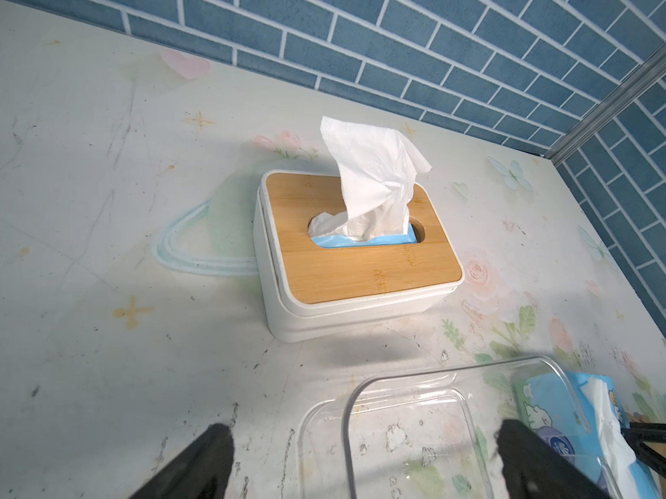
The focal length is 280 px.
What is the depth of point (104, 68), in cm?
29.7
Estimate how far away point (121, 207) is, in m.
0.240
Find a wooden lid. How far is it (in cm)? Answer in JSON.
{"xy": [329, 274], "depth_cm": 20.9}
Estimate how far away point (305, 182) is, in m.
0.239
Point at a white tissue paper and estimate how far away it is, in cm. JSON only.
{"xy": [378, 160], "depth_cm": 19.1}
